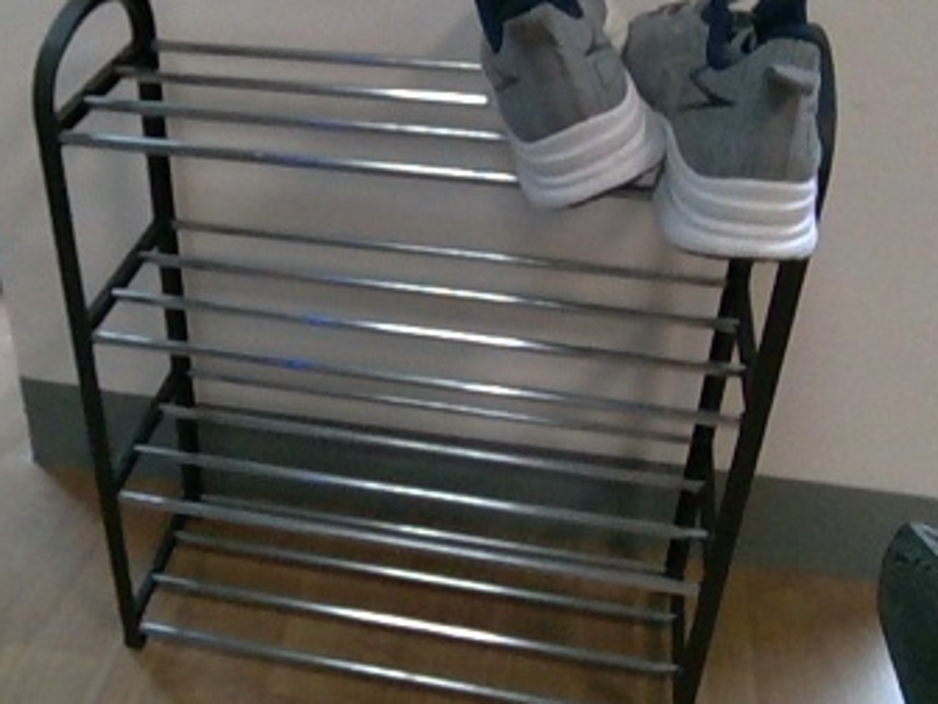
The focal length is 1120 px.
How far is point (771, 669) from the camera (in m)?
0.947
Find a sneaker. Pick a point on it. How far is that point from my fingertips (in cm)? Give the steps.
Where the fingertips would meet: pixel (417, 554), depth ~ 10.0 cm
Sneaker: pixel (587, 138), depth ~ 58.5 cm
Forward = object depth - fingertip depth = 58.5 - 10.0 = 48.5 cm
Right of the fingertips ~ 12.7 cm
Down from the fingertips ~ -11.0 cm
Total distance = sqrt(forward**2 + right**2 + down**2) = sqrt(48.5**2 + 12.7**2 + (-11.0)**2) = 51.3 cm
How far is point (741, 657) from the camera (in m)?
0.956
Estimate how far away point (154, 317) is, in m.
1.027
